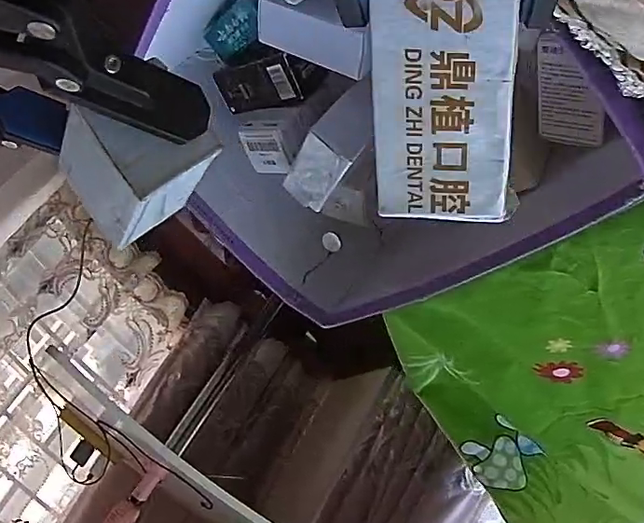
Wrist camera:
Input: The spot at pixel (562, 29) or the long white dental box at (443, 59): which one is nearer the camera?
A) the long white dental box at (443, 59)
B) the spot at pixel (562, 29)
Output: A
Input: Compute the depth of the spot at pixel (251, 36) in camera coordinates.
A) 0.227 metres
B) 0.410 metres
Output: B
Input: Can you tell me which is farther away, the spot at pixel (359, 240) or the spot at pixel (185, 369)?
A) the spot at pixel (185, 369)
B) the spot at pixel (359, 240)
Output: A
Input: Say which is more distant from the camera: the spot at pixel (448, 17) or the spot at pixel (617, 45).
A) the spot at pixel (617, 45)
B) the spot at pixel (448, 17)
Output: A
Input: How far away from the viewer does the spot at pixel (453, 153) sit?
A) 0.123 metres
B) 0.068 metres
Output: A
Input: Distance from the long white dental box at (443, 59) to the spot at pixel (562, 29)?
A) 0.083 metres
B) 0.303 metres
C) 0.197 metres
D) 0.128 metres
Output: D
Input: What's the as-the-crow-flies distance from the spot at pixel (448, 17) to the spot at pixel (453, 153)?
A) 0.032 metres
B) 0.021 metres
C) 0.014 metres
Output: A
